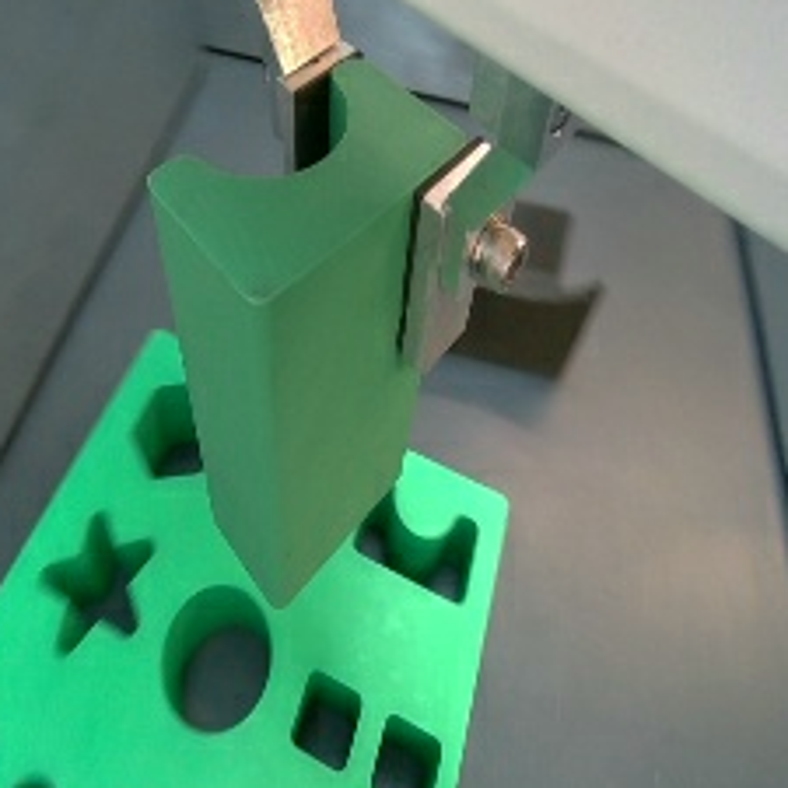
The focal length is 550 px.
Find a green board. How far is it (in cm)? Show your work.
Pixel: (75, 709)
Edges: (11, 571), (453, 785)
Apparent size = √((453 - 11)² + (785 - 571)²) = 491 px
Actual size ≈ 22.7 cm
Distance from the camera = focal length · actual size / apparent size = 550 · 22.7 / 491 = 25.4 cm
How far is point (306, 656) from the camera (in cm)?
26.4
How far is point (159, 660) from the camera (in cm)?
25.9
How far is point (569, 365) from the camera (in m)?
0.414
